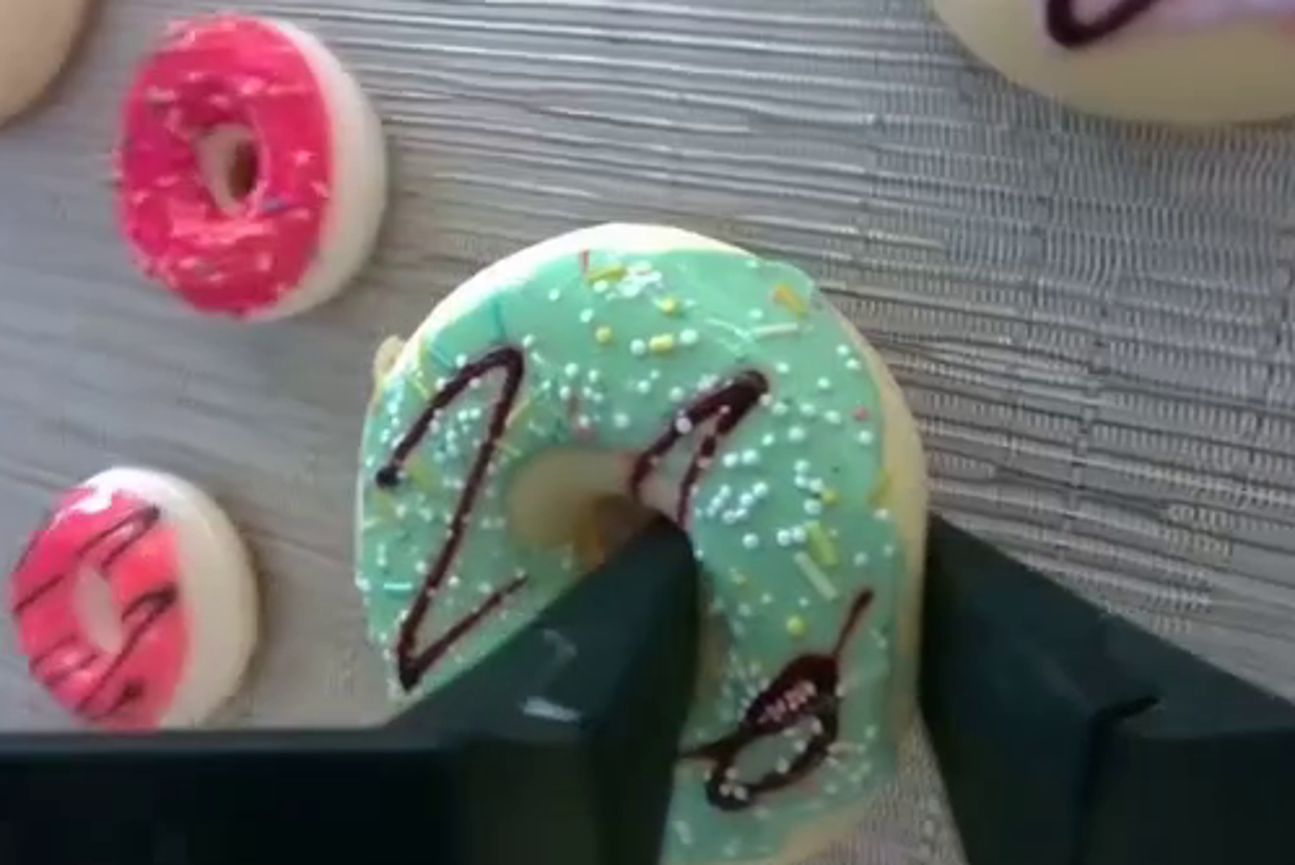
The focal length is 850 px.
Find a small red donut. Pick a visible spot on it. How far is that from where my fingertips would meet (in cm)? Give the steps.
Where the fingertips would meet: pixel (815, 562), depth ≈ 10.9 cm
Small red donut: pixel (253, 177), depth ≈ 14.7 cm
Ahead = object depth - fingertip depth = 14.7 - 10.9 = 3.8 cm
Right of the fingertips ≈ -9.4 cm
Down from the fingertips ≈ -6.0 cm
Straight-line distance = √(ahead² + right² + down²) = √(3.8² + (-9.4)² + (-6.0)²) = 11.8 cm
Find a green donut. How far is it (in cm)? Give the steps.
Pixel: (639, 367)
Edge pixels: (356, 534), (920, 569)
Size in pixels = √((920 - 356)² + (569 - 534)²) = 565 px
Actual size ≈ 6.9 cm
Distance = focal length · actual size / size in pixels = 850 · 6.9 / 565 = 10.4 cm
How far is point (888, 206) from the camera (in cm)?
12.7
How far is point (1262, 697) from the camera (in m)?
0.06
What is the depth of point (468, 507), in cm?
10.2
